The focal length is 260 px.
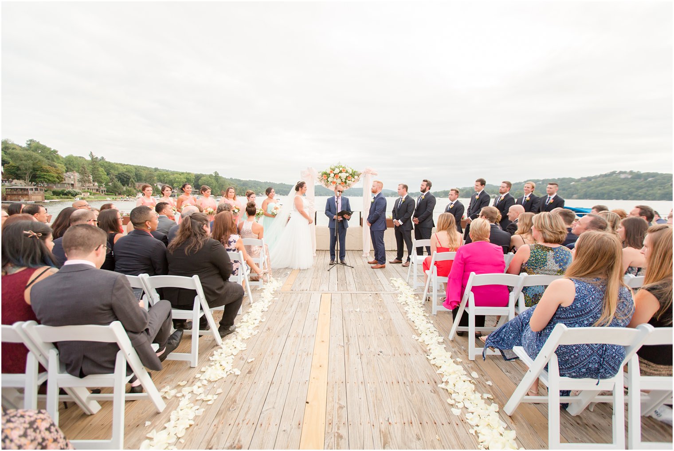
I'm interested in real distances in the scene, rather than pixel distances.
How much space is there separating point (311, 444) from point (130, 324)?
4.81 ft

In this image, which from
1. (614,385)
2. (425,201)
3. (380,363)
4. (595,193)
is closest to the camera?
(614,385)

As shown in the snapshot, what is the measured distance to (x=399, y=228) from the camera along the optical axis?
7043mm

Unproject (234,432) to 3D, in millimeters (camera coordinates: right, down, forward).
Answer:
(-729, 1472, 1863)

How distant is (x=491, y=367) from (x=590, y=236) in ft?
5.44

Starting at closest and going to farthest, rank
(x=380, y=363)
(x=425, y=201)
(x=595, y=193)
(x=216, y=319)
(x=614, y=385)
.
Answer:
(x=614, y=385), (x=380, y=363), (x=216, y=319), (x=425, y=201), (x=595, y=193)

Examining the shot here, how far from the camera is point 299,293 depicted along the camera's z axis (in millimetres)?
4734

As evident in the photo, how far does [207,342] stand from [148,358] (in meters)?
1.32

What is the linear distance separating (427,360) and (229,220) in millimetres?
3154

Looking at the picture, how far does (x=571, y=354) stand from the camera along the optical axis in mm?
1774

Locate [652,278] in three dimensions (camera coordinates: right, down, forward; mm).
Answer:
(2204, 374, 1828)

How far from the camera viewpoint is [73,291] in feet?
5.23

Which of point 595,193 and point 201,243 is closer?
point 201,243

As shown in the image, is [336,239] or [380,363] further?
[336,239]

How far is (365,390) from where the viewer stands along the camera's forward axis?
232cm

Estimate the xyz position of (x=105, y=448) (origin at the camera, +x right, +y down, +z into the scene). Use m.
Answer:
(-1.47, 1.41, 1.66)

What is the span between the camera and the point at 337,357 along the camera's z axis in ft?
9.31

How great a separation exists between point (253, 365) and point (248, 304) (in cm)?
167

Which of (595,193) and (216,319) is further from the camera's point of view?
(595,193)

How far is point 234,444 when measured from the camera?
5.79 ft

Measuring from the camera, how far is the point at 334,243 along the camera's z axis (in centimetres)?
704

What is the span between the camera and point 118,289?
5.58 ft

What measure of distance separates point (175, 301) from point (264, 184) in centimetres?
535
